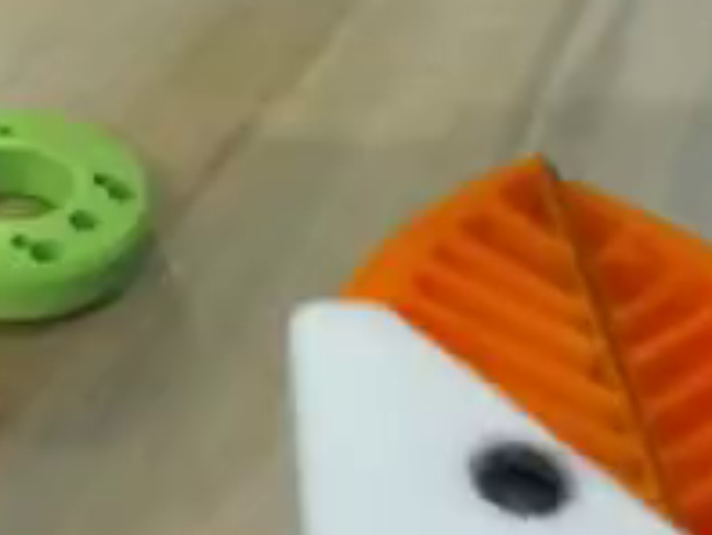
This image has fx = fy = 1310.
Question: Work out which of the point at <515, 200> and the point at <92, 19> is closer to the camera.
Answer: The point at <515, 200>

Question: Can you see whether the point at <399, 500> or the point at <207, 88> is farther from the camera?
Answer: The point at <207, 88>

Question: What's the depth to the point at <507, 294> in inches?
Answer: 5.8 in

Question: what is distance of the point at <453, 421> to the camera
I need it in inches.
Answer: 4.9 in

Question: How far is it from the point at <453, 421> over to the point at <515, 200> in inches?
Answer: 1.8 in

